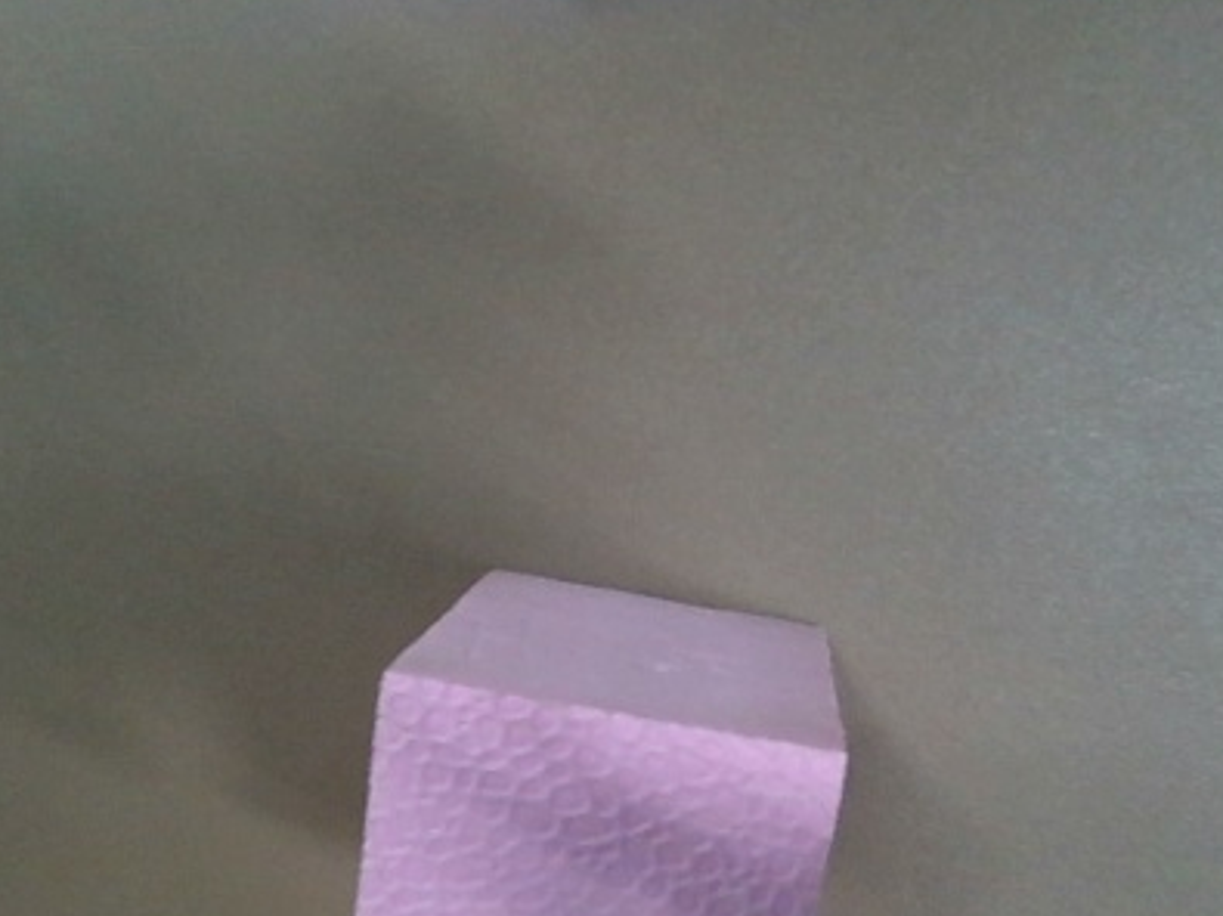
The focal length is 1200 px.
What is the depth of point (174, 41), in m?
0.202
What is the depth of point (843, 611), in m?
0.207
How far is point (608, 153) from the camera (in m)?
0.199
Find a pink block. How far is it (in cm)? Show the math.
Pixel: (611, 765)
Endpoints: (367, 823), (815, 902)
Size in the image = √((815 - 367)² + (902 - 823)²) = 455 px
Real size ≈ 5.8 cm
Depth = focal length × real size / size in the image = 1200 × 5.8 / 455 = 15.3 cm
